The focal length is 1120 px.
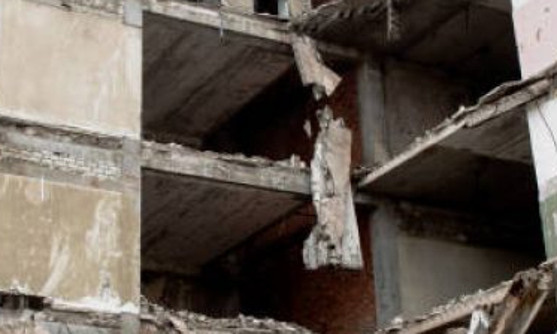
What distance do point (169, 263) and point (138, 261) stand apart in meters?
5.43

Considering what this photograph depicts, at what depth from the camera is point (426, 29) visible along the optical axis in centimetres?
1994

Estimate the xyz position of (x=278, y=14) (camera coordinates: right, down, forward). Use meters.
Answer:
(0.00, -2.93, 21.56)

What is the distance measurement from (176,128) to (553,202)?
31.9 feet

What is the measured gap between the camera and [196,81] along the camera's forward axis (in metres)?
21.4

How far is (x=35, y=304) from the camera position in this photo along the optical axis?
16.0 metres

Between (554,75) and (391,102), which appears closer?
(554,75)

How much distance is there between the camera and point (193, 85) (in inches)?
847

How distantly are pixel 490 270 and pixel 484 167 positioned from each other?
2283 millimetres

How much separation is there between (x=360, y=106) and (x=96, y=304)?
6484 millimetres

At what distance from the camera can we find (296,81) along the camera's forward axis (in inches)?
850

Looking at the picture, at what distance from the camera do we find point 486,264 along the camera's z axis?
20242mm

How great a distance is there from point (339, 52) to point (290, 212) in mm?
3032

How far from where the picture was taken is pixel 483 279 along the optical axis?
2008 cm

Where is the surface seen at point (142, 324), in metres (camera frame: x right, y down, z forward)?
(-2.04, 2.36, 16.79)

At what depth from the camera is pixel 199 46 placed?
20.3 m

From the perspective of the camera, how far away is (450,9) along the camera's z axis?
19.3 meters

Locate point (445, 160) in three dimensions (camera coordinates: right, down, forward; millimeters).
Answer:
(2696, -110, 18404)

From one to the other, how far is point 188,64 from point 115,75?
9.54ft

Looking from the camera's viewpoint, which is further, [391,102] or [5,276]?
[391,102]

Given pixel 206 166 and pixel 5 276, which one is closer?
pixel 5 276
